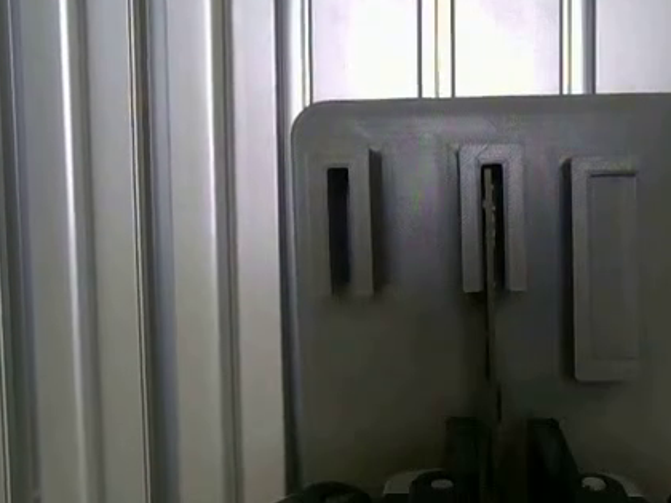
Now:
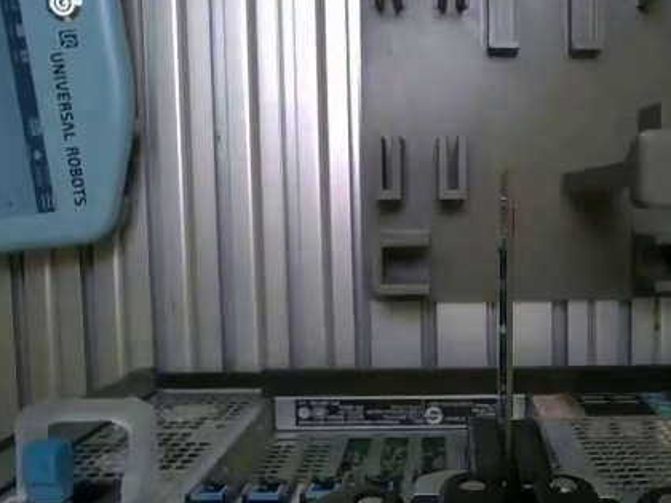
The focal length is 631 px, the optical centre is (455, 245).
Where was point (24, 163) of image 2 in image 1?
out of view
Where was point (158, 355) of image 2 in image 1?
out of view
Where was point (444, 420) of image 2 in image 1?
out of view
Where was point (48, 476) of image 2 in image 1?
out of view
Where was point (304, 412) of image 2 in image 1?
out of view
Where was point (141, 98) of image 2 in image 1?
out of view
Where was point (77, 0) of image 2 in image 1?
out of view
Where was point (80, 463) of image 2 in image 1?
out of view
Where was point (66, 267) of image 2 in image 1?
out of view
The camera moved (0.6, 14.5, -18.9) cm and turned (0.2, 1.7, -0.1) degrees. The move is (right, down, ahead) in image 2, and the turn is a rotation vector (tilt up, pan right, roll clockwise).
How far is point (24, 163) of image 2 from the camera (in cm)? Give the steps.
In image 1: out of view, so can't triangulate
Estimated depth ~ 32.6 cm
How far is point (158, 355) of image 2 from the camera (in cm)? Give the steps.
In image 1: out of view, so can't triangulate
Estimated depth ~ 36.5 cm
